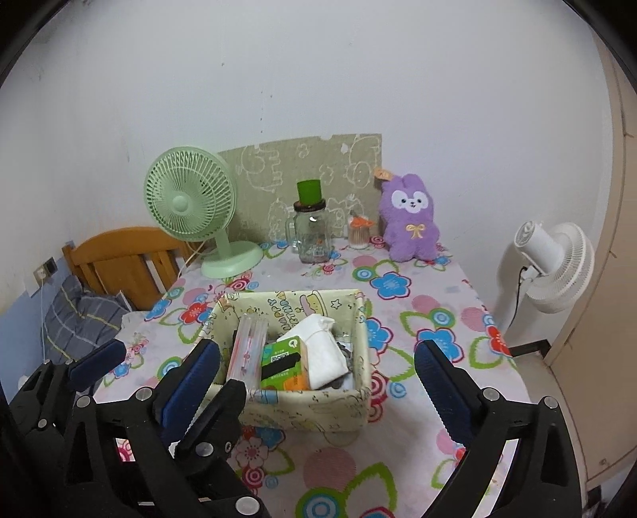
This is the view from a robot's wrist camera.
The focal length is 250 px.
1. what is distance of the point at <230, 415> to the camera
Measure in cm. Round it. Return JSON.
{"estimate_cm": 9}
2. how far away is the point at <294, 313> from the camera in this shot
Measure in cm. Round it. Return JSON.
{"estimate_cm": 34}
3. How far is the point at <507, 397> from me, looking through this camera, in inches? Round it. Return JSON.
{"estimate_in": 9}
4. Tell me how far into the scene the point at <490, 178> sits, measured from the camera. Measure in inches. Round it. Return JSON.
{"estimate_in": 21}
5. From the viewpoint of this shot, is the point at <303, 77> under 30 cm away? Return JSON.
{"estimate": false}
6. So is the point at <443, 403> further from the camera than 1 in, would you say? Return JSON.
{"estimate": true}
